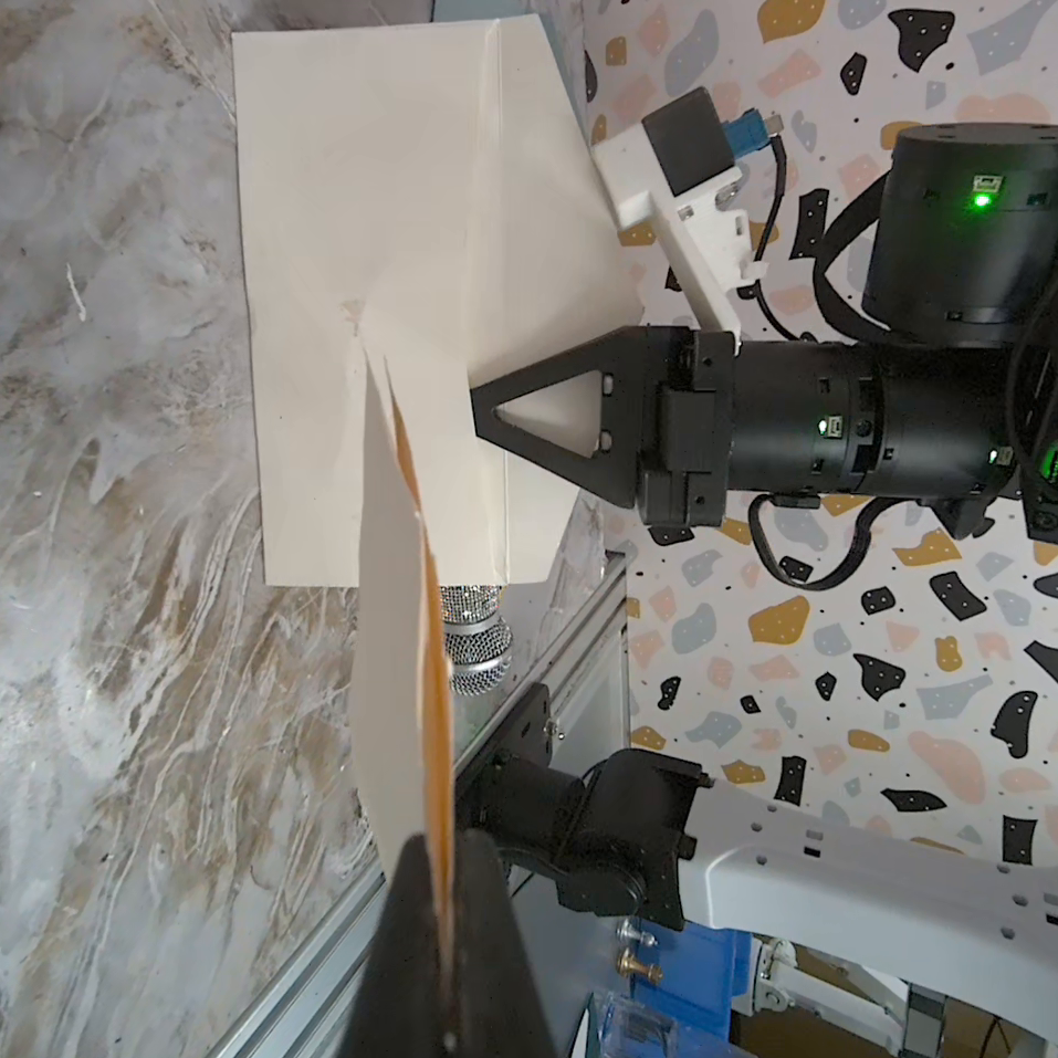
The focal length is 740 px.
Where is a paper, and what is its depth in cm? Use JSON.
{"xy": [433, 247], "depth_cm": 29.5}
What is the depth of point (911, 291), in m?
0.25
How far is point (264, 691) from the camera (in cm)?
34.2
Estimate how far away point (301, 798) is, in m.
0.37
